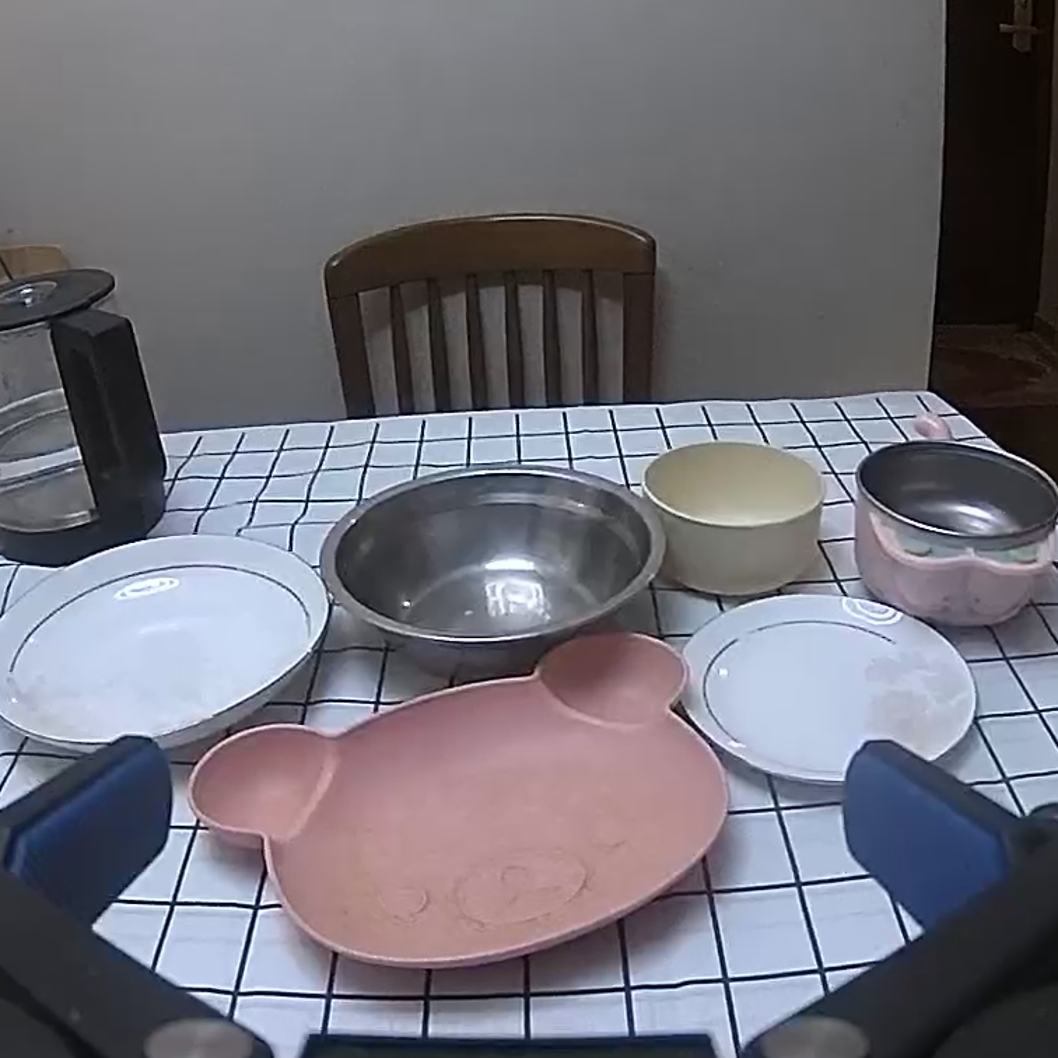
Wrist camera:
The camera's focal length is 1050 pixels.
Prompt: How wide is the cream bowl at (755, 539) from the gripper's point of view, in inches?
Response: Close to 3.5 inches.

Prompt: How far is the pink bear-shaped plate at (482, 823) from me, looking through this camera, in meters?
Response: It's 0.446 meters away.

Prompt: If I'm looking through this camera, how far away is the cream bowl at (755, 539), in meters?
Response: 0.564 meters.

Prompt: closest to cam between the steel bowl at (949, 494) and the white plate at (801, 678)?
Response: The white plate is closer to the camera.

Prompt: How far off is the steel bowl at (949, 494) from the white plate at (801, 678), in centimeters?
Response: It's about 17.3 centimeters.

